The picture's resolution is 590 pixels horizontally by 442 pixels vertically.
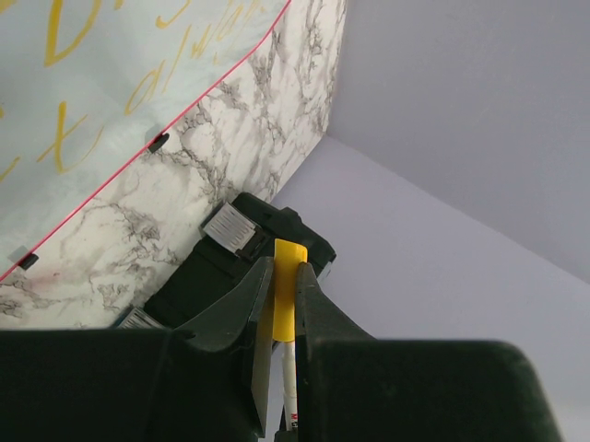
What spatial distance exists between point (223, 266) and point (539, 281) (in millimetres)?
734

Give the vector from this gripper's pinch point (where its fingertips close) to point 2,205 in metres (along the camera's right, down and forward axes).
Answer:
(-0.132, -0.028, 0.018)

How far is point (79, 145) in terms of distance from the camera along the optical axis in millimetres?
188

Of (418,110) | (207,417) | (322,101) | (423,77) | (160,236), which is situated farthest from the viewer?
(322,101)

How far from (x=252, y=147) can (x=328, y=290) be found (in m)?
0.386

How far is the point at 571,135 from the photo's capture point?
58.9 centimetres

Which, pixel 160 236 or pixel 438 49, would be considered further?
pixel 438 49

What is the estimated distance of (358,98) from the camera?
81.0 centimetres

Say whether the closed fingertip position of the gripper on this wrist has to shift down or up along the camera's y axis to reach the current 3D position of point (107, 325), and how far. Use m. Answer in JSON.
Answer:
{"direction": "down", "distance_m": 0.127}

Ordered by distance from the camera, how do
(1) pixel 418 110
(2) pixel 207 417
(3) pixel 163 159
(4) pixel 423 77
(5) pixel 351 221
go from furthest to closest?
(5) pixel 351 221, (1) pixel 418 110, (4) pixel 423 77, (3) pixel 163 159, (2) pixel 207 417

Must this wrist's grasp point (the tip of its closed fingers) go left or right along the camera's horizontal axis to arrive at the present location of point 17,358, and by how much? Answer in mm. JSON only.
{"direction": "left", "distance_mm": 19}

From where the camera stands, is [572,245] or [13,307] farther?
[572,245]

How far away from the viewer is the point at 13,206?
0.589 ft

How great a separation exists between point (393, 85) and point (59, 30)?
706mm

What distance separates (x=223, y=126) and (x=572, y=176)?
2.032 ft

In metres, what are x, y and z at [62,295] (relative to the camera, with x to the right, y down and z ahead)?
(-0.261, 0.078, 0.397)

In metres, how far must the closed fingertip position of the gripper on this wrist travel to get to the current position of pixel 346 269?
0.715

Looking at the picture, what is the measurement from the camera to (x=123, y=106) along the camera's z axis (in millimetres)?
197

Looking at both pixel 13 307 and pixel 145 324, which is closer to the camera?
pixel 13 307

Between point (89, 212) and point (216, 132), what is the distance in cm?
19.4

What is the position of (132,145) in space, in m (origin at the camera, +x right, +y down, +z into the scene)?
(-0.131, -0.063, 0.285)

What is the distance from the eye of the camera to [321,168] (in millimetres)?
947

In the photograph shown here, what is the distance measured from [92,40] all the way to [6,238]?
0.150 metres

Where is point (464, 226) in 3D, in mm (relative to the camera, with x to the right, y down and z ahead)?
(413, 4, 891)

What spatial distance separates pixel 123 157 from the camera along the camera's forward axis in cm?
28.6

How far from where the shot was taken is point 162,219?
492mm

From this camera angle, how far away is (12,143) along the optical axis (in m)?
0.132
